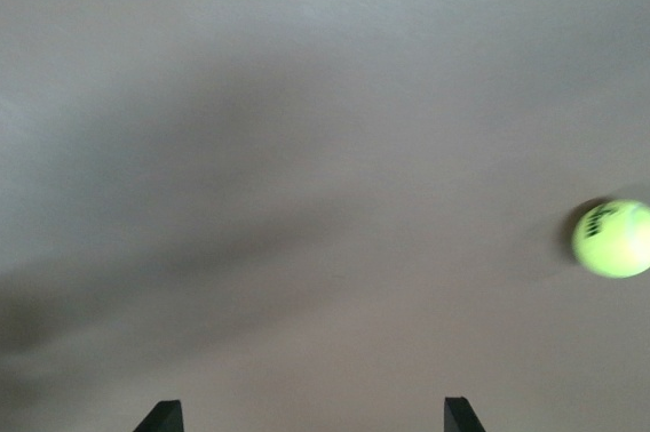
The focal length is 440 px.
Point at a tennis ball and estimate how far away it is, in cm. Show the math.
Position in the image: (621, 237)
Opposite edges: (620, 200), (620, 277)
Span in pixels = 277 − 200 = 77 px
Actual span ≈ 6.7 cm
Distance = focal length × actual span ÷ span in pixels = 440 × 6.7 ÷ 77 = 38.3 cm
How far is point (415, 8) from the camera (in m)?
0.33
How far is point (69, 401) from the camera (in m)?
0.47
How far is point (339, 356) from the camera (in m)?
0.47
